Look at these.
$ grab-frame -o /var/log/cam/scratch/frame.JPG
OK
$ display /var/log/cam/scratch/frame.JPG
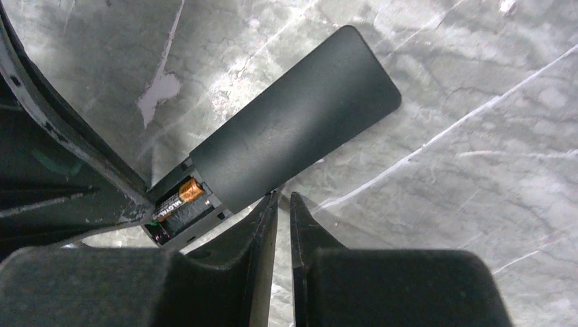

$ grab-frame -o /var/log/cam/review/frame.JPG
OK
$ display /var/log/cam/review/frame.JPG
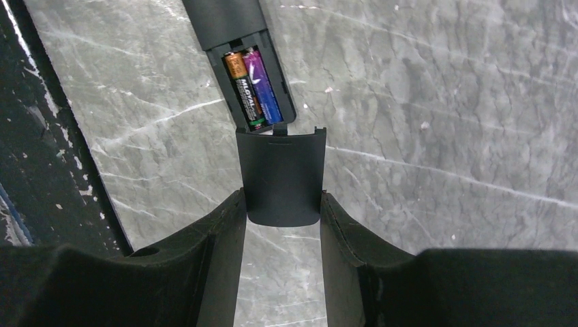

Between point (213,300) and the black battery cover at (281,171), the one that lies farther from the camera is the black battery cover at (281,171).
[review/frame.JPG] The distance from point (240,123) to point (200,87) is 3.4 centimetres.
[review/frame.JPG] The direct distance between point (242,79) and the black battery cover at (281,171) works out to 6.4 centimetres.
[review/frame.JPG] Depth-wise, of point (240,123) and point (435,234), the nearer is point (240,123).
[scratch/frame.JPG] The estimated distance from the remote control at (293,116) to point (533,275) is 14.1 centimetres.
